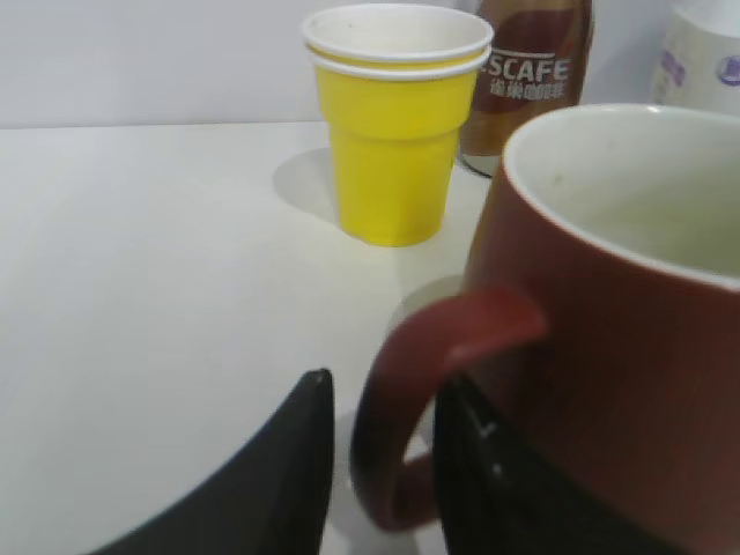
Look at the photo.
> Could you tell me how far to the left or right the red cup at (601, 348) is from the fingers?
It's 39 millimetres to the right.
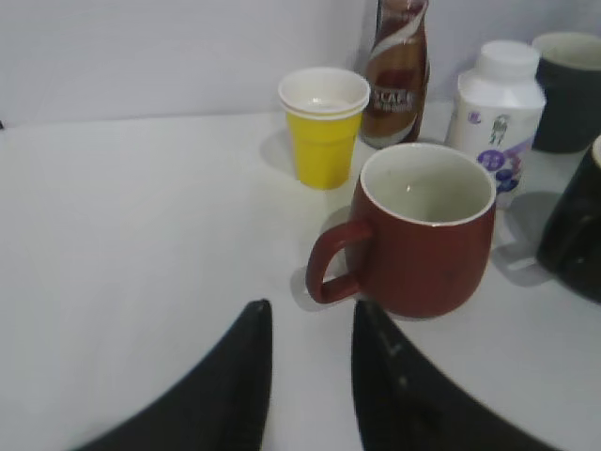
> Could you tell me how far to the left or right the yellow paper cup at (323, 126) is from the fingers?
It's 13 millimetres to the right.
